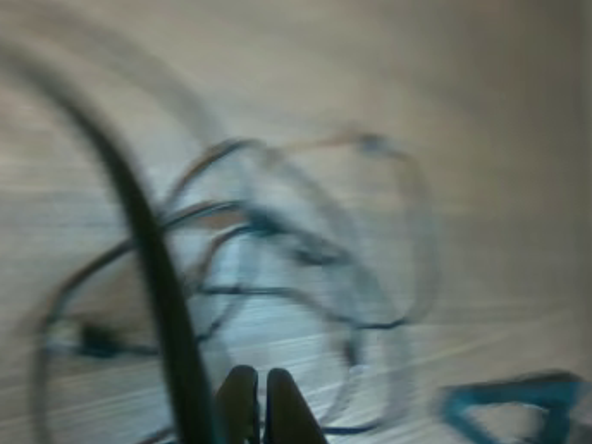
[request] What's the depth of the spot at (369, 14) in this frame? Round it. Reply in plain English.
[reply] The z-distance from the camera to the spot at (369, 14) is 41 centimeters.
[request] For my depth test, please say which of the spot at (339, 243) and the spot at (481, 374) is the farther object. Reply in plain English.
[reply] From the camera's viewpoint, the farther of the spot at (339, 243) and the spot at (481, 374) is the spot at (481, 374).
[request] How far away does the spot at (555, 85) sit from the point where this was shot? Round it. Reply in plain English.
[reply] The spot at (555, 85) appears at a camera distance of 70 centimeters.
[request] Which one is farther, camera-wise: the spot at (393, 374) or the spot at (85, 219)? Reply in plain English.
[reply] Comparing the spot at (85, 219) and the spot at (393, 374), the more distant object is the spot at (393, 374).
